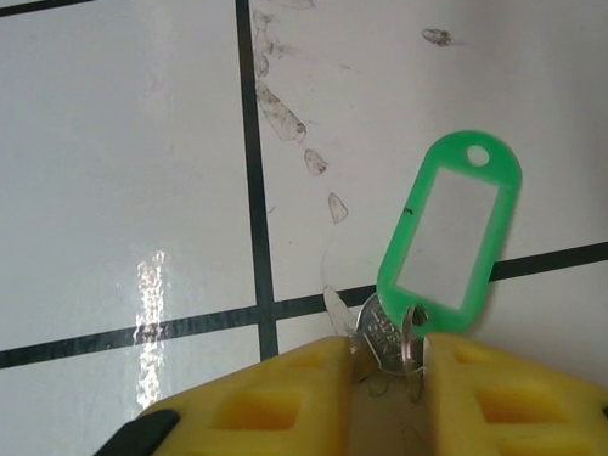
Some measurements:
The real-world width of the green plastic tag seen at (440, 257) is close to 0.9 in.
